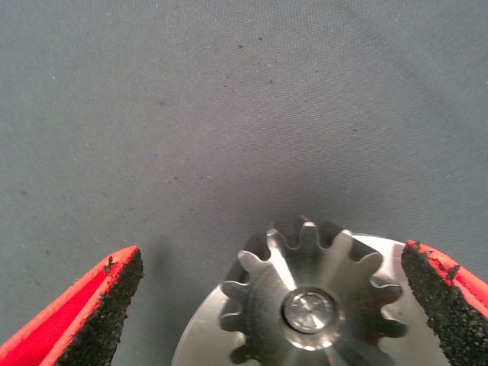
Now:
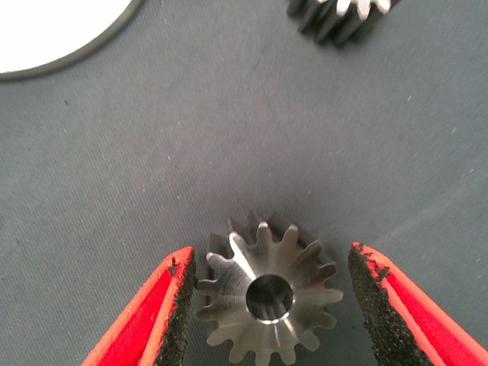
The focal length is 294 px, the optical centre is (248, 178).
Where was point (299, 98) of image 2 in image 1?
out of view
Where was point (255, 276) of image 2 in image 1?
moved
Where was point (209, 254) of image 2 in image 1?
on the gripper
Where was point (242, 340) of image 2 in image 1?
moved
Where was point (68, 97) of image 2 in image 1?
out of view
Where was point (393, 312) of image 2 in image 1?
on the gripper
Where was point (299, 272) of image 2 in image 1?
moved
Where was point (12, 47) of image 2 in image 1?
out of view
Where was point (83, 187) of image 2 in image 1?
out of view
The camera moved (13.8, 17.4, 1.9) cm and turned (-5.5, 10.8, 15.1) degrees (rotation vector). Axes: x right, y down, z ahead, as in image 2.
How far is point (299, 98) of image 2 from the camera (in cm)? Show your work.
Match in image 1: out of view, so can't triangulate
Depth ≈ 12.8 cm
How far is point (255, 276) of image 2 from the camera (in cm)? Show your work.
Match in image 1: it moved, so can't triangulate
Depth ≈ 8.9 cm
